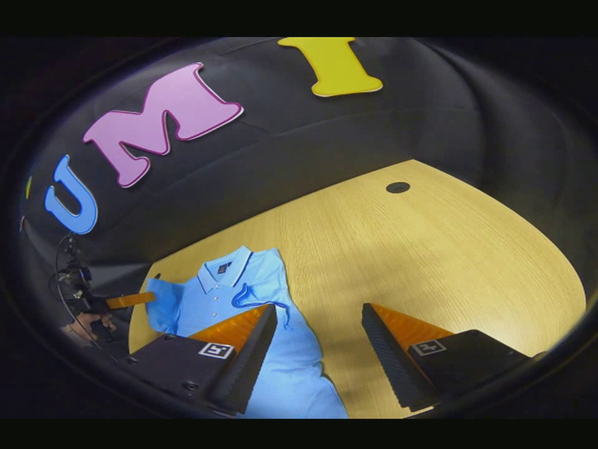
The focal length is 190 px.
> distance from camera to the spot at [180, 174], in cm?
37.5
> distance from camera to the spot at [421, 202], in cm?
33.2
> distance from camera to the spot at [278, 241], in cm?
42.1
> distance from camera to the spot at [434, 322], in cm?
15.2
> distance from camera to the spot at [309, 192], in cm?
54.2
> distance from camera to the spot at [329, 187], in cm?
53.1
